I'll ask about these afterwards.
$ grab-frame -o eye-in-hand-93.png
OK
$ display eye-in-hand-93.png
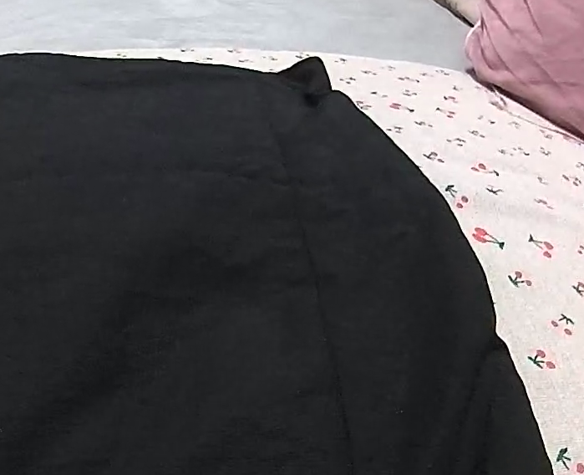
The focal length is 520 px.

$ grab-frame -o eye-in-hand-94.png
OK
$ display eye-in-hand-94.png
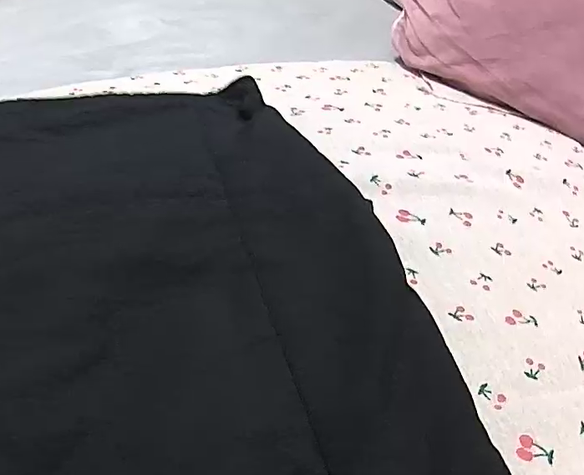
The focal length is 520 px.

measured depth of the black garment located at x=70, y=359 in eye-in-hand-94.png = 156 mm
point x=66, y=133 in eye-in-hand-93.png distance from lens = 202 mm
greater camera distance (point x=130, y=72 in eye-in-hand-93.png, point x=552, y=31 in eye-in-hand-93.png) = point x=552, y=31 in eye-in-hand-93.png
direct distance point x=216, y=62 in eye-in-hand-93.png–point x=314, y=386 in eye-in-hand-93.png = 340 mm
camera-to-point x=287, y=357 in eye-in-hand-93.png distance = 127 mm
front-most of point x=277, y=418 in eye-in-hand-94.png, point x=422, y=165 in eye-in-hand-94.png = point x=277, y=418 in eye-in-hand-94.png
